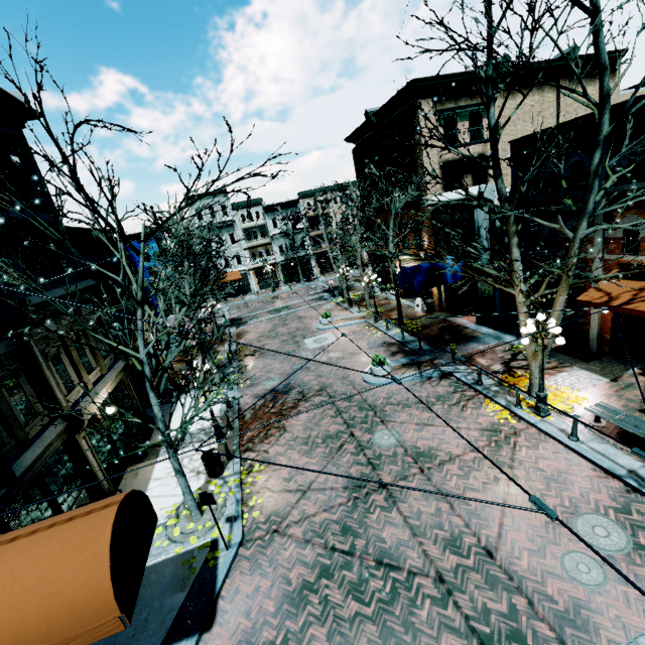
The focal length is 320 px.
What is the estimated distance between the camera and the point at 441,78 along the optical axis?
717 inches

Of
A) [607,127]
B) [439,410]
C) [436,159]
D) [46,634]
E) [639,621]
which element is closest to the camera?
[46,634]

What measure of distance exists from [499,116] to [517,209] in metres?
7.69

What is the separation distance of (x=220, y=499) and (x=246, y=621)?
3788 mm

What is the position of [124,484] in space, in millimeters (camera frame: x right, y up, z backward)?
(-7532, -6152, -12266)

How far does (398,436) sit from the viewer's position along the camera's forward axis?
38.6ft

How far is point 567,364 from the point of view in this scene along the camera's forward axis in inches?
534

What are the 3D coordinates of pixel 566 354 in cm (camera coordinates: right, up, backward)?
(1088, -141, -1435)

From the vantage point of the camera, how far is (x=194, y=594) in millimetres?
7844

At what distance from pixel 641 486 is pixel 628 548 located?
1.90m

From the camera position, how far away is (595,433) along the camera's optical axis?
9.11 metres

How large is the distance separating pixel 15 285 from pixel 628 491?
18.0 meters

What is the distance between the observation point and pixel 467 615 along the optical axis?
646 cm

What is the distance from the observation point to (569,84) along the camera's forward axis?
2095cm

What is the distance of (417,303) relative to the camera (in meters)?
23.5

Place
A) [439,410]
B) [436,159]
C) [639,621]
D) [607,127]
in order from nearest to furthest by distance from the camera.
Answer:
[639,621] → [607,127] → [439,410] → [436,159]

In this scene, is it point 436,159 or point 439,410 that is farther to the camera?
point 436,159

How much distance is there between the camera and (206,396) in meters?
13.0

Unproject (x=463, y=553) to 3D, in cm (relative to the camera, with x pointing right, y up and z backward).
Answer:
(330, -542, -756)

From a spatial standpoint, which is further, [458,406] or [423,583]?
[458,406]

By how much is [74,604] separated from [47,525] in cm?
137

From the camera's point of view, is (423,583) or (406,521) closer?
(423,583)

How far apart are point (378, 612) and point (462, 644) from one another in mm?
1631
